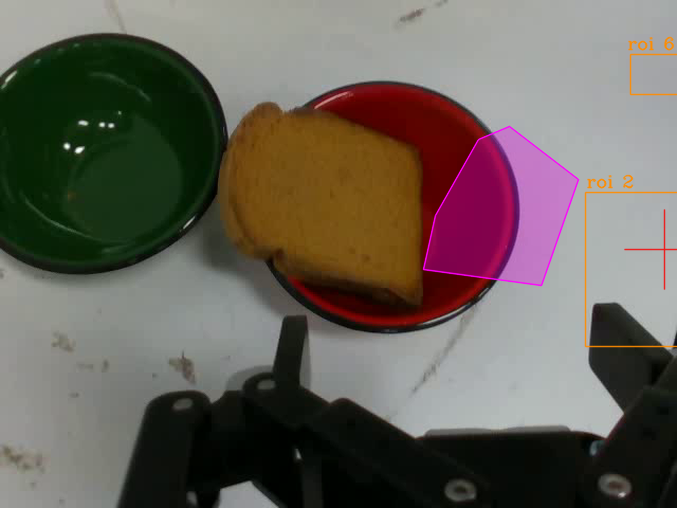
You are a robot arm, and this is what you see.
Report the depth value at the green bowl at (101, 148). I'd say 14.9 inches.
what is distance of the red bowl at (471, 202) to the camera Around 13.7 inches.
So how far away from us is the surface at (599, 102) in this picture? The depth is 16.5 inches.
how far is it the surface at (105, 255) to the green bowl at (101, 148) Just about 2.8 inches.
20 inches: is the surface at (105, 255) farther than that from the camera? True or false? False.
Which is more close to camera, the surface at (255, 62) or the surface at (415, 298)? The surface at (415, 298) is closest.
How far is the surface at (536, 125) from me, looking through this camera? Estimated at 16.2 inches.
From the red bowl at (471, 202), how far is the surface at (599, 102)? 5.4 inches or so.
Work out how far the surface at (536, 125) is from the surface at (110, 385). Close to 11.8 inches.
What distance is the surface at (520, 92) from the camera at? About 16.5 inches from the camera.
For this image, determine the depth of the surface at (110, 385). The surface at (110, 385) sits about 13.6 inches away.
